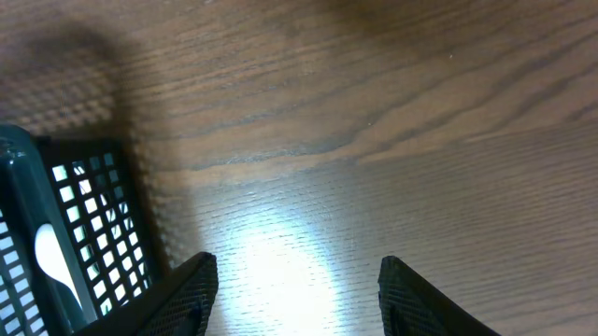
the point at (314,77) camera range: 21 centimetres
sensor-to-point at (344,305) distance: 25 centimetres
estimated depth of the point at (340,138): 22 centimetres
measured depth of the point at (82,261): 17 centimetres
